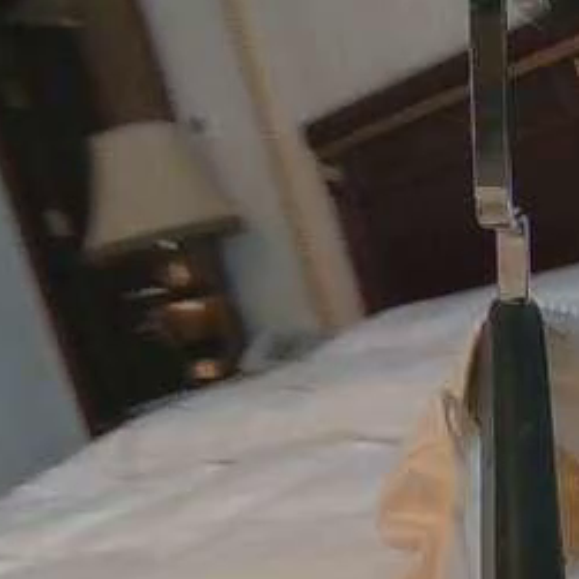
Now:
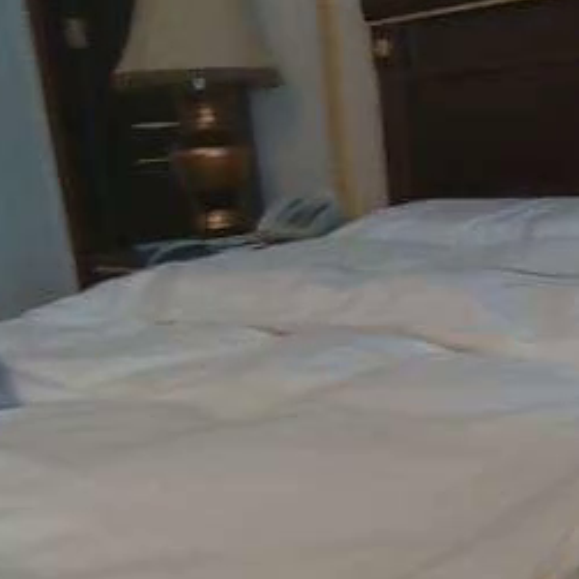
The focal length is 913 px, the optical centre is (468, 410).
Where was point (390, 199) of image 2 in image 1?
[366, 314]
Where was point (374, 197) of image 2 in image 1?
[353, 315]
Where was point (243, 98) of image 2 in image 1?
[214, 248]
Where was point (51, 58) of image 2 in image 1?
[37, 250]
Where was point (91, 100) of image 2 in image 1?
[80, 281]
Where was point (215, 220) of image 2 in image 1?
[202, 369]
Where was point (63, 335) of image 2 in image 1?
[37, 507]
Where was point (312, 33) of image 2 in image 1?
[266, 174]
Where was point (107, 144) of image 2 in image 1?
[102, 319]
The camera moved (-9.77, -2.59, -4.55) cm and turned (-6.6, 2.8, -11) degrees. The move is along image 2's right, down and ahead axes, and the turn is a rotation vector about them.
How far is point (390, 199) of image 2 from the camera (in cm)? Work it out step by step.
In image 1: (366, 314)
Lens distortion: small
Corrected for the turn = (366, 314) rotated by (6.6, -2.8, 11) degrees = (349, 183)
Parallax in x = 349 − 390 = -41 px
Pixels from centre = 349 − 468 = -119 px
Depth = (focal length × move right − pixels from centre × move ahead) ÷ parallax = (913 × (-9.77) − (-119) × (-4.55)) ÷ (-41) = (-8920.01 − 541.45) ÷ (-41) = -9461.46 ÷ (-41) = 230.8 cm
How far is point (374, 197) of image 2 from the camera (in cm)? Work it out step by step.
In image 1: (353, 315)
Lens distortion: small
Corrected for the turn = (353, 315) rotated by (6.6, -2.8, 11) degrees = (336, 181)
Parallax in x = 336 − 374 = -38 px
Pixels from centre = 336 − 468 = -132 px
Depth = (focal length × move right − pixels from centre × move ahead) ÷ parallax = (913 × (-9.77) − (-132) × (-4.55)) ÷ (-38) = (-8920.01 − 600.6) ÷ (-38) = -9520.61 ÷ (-38) = 250.5 cm
